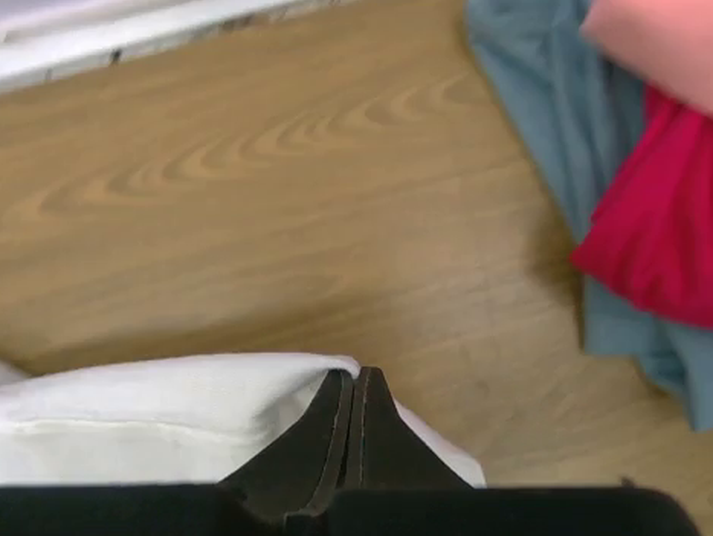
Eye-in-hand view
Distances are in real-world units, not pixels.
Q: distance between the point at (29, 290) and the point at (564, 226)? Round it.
28 centimetres
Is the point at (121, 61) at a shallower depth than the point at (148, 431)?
nope
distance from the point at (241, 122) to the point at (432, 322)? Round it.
14 centimetres
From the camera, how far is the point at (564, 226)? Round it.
31 centimetres
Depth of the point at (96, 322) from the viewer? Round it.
31 centimetres
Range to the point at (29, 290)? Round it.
31 centimetres
